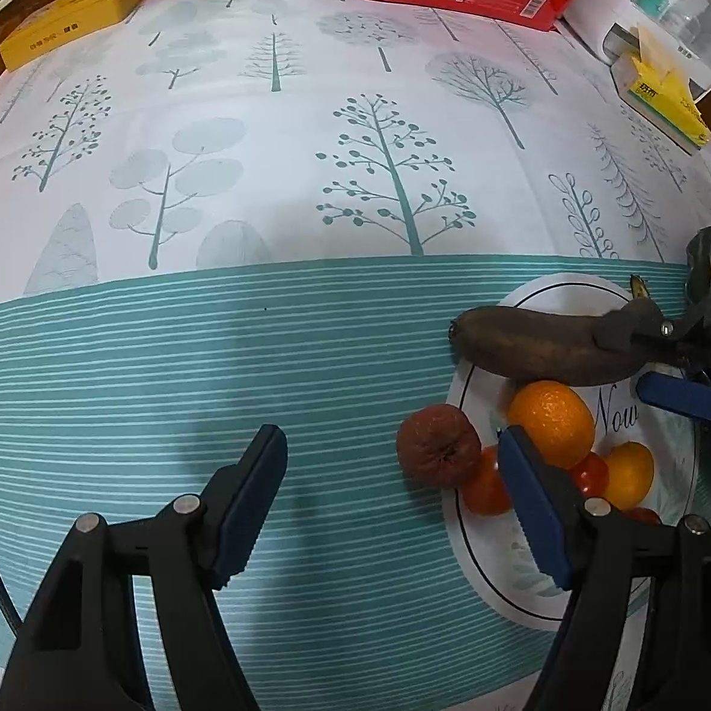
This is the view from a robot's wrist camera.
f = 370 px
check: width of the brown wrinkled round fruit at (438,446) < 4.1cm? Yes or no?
yes

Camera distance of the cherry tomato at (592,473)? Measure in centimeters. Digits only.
13.8

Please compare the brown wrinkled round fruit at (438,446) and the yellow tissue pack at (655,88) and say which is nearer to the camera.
brown wrinkled round fruit

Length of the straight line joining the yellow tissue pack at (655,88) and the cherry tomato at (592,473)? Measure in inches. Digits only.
17.2

